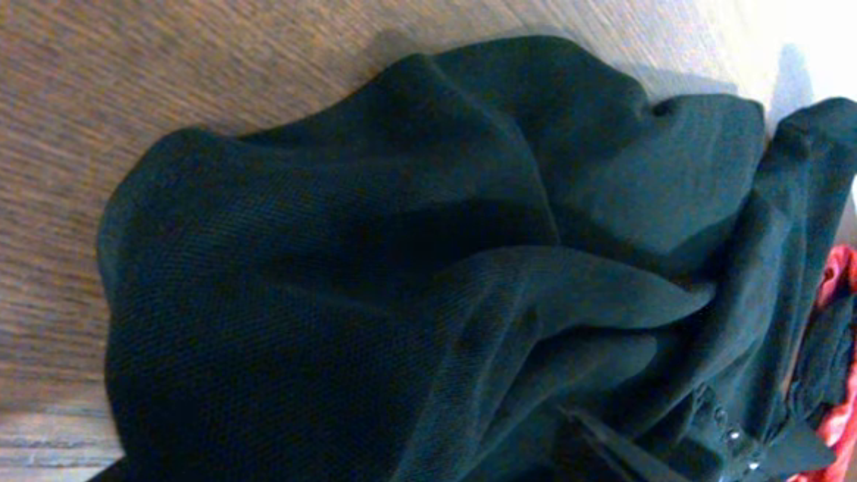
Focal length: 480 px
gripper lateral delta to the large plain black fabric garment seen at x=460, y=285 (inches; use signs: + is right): +0.7
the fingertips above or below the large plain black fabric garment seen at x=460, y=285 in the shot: below
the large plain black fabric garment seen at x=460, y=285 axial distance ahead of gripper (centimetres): 2.6
